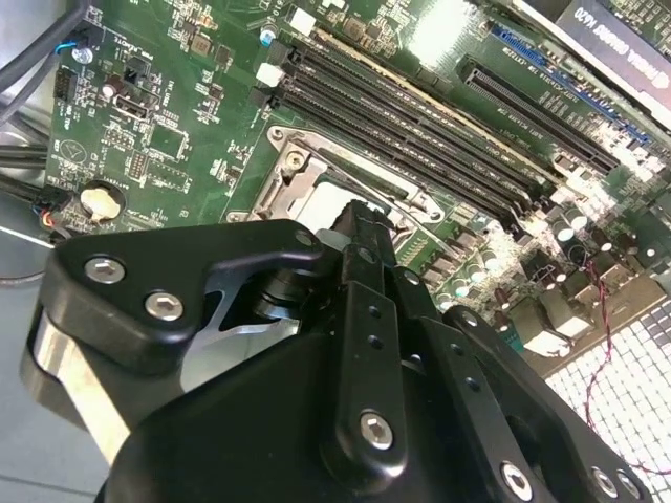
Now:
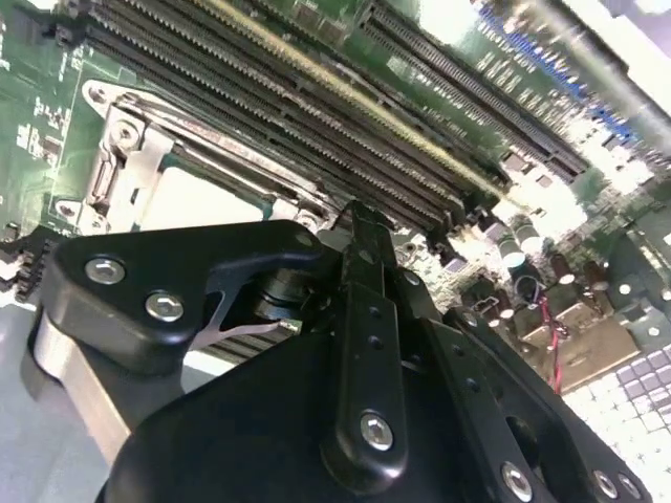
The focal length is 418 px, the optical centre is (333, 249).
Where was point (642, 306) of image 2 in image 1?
[665, 262]
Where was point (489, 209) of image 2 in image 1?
[548, 197]
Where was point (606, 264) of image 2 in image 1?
[634, 235]
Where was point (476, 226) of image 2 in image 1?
[539, 210]
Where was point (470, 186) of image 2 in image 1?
[532, 182]
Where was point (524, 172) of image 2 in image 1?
[571, 170]
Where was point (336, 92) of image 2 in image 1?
[441, 124]
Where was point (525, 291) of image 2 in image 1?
[575, 259]
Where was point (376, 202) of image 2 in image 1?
[464, 198]
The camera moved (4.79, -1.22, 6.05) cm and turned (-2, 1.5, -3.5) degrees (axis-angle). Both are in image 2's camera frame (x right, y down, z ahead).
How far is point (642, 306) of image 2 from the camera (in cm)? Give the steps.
Same point in image 1: (665, 262)
Lens distortion: small
With the camera's turn undone = (665, 262) rotated by (2, -1.5, 3.5) degrees = (646, 267)
Parallax in y = 267 - 306 = -39 px
Pixels from centre = 267 - 249 = 18 px
Depth = (focal length * move down - pixels from centre * move ahead) / parallax = (418 * (-1.22) - 18 * 6.05) / (-39) = (-509.96 - 108.9) / (-39) = -618.86 / (-39) = 15.9 cm
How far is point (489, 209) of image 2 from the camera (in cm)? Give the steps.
Same point in image 1: (548, 197)
Lens distortion: small
With the camera's turn undone = (548, 197) rotated by (2, -1.5, 3.5) degrees = (538, 196)
Parallax in x = 538 - 489 = 49 px
Pixels from centre = 538 - 333 = 205 px
Depth = (focal length * move right - pixels from centre * move ahead) / parallax = (418 * 4.79 - 205 * 6.05) / 49 = (2002.22 - 1240.25) / 49 = 761.97 / 49 = 15.6 cm
